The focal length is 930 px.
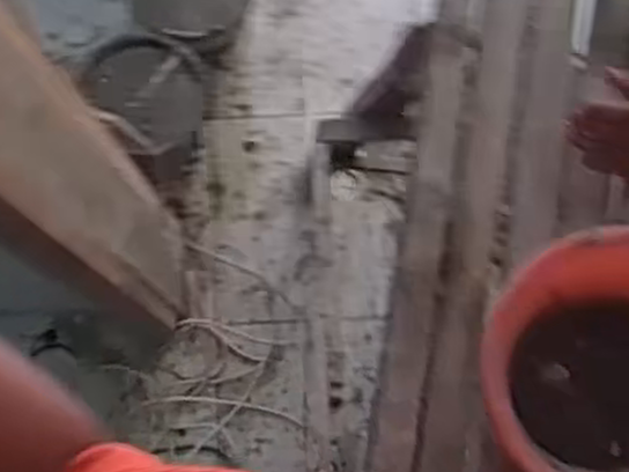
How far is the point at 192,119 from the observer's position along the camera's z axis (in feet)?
6.81

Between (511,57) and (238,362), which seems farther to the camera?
(238,362)

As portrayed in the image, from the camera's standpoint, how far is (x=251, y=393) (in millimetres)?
2046

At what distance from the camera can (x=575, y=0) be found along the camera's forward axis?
1060 mm

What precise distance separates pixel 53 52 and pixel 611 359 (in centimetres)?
177.1

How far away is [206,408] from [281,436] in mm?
175

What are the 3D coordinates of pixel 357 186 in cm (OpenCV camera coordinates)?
(10.0, -11.3, 212.8)

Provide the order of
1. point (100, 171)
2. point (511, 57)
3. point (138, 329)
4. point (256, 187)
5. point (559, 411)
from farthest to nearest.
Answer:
point (256, 187)
point (138, 329)
point (100, 171)
point (511, 57)
point (559, 411)

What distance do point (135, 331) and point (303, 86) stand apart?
2.274 ft

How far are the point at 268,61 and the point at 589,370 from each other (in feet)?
4.99

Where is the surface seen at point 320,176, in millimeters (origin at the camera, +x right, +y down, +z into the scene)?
(11, -103, 1609)

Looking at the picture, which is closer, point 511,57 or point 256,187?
point 511,57

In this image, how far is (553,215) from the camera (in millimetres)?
1044

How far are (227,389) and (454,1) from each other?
1238 mm

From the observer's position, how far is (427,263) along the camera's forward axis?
970 mm

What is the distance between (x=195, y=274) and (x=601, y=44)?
3.876ft

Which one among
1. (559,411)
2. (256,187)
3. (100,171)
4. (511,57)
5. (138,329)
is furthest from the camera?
(256,187)

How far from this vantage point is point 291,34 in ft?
7.14

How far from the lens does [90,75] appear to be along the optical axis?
6.404ft

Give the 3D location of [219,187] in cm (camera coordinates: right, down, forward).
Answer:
(-22.3, -11.2, 217.5)

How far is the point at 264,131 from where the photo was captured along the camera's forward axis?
2.22 metres

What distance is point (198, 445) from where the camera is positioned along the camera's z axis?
2.03 m

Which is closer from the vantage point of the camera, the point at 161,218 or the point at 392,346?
the point at 392,346
